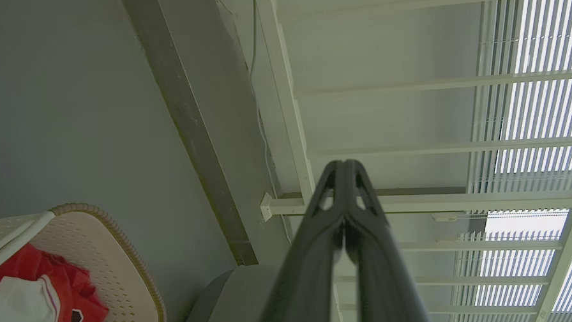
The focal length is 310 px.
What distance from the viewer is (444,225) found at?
1076 millimetres

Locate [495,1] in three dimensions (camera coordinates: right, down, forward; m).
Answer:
(0.559, -0.430, 0.742)

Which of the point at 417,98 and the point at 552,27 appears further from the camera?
the point at 417,98

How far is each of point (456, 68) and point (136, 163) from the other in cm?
90.5

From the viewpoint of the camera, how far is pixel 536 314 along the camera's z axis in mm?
1069

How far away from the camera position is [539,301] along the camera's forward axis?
1.05 metres

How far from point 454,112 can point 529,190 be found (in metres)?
0.38

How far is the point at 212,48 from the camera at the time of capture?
0.82 m

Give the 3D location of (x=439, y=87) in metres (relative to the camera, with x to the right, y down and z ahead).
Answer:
(0.374, -0.180, 0.712)

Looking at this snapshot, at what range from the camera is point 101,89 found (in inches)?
23.59

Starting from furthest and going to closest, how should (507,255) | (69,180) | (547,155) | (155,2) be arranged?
(507,255), (547,155), (155,2), (69,180)

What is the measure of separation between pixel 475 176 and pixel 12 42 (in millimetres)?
1168

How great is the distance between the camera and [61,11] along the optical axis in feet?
1.74

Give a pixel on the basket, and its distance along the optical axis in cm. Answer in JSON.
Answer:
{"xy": [115, 291], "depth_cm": 50.7}

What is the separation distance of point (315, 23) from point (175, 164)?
570 millimetres

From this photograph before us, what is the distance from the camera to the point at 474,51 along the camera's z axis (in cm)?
85.3

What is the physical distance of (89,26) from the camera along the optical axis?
22.77 inches

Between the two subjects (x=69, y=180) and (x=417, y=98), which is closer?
(x=69, y=180)
